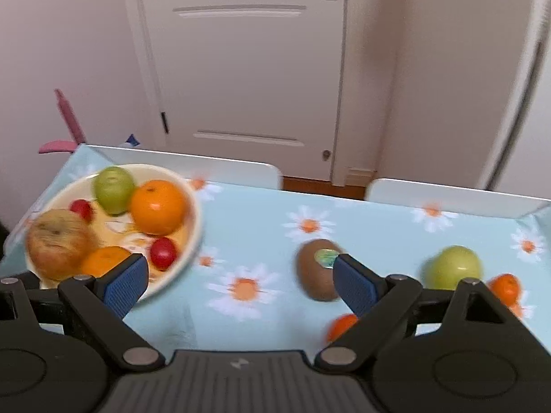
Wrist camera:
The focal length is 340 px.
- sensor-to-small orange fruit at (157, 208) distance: 33 centimetres.
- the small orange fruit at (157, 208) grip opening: 6 centimetres.
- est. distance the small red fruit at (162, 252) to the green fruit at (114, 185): 11 centimetres.
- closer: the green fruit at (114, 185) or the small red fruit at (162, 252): The small red fruit.
